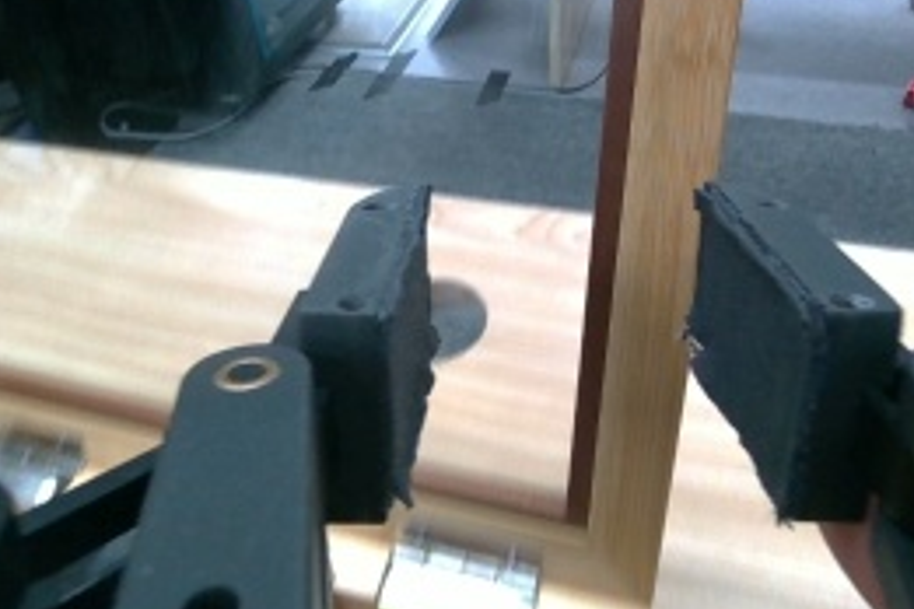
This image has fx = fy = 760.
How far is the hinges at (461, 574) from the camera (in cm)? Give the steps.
Real size ≈ 3.8 cm
Edges: (386, 574), (537, 574)
Size in the image = 537 - 386 = 151 px
Distance = focal length · real size / size in the image = 760 · 3.8 / 151 = 19.1 cm
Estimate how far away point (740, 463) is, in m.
0.289
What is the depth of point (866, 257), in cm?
36.6
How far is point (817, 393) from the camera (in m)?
0.074
